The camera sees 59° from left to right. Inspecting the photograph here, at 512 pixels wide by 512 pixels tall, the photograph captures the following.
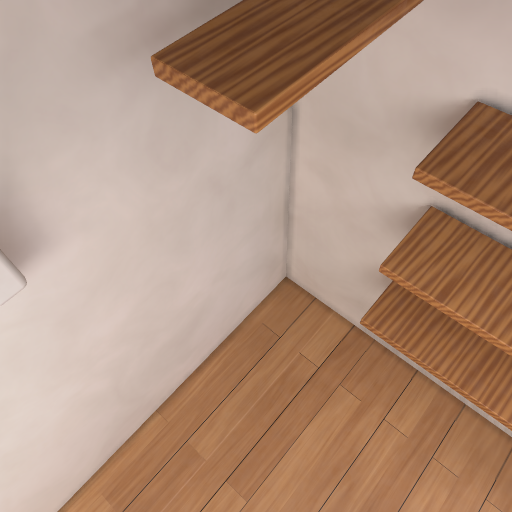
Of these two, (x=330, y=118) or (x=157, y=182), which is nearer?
(x=157, y=182)

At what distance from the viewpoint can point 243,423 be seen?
2358 mm

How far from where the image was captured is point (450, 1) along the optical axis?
44.52 inches

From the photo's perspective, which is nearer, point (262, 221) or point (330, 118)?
point (330, 118)

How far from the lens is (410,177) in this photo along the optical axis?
5.258 ft

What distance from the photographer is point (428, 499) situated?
2.134 m

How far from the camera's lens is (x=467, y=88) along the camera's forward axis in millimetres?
1248

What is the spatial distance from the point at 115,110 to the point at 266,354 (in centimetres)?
175.6

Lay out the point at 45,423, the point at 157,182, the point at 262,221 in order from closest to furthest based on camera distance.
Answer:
the point at 157,182, the point at 45,423, the point at 262,221

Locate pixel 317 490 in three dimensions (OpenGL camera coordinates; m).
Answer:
(0.297, -1.132, -2.172)

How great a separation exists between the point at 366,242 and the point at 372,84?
77.2 cm

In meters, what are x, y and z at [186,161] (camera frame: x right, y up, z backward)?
(-0.226, 0.307, -1.460)

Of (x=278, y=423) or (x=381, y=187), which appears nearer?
(x=381, y=187)

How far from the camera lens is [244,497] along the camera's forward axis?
7.107ft

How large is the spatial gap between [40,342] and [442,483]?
1.935m

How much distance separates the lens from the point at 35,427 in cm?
163.0

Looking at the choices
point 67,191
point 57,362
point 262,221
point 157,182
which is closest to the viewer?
point 67,191

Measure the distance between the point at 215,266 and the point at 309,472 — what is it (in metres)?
1.129

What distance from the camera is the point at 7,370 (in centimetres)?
135.1

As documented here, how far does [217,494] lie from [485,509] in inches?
49.68

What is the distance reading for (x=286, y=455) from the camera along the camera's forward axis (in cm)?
226.4

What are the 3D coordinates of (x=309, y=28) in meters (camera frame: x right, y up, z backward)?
(0.102, 0.432, -0.854)

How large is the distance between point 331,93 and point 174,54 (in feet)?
2.969
